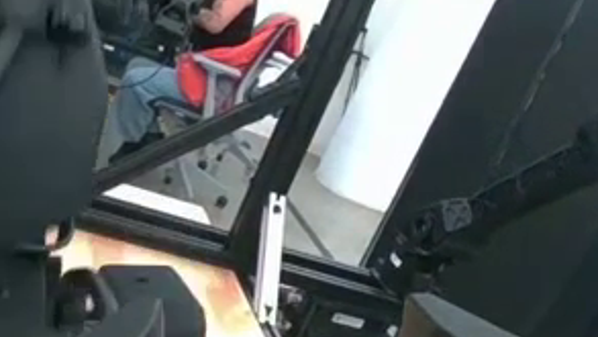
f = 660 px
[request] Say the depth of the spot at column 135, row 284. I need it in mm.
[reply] 273 mm
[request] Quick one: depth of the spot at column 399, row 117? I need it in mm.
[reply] 3978 mm
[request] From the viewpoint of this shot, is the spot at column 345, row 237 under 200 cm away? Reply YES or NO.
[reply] NO
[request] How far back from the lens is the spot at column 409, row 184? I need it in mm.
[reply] 3203 mm
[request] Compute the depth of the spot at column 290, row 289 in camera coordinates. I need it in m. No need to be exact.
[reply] 0.83 m
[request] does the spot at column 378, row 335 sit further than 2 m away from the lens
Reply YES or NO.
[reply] NO
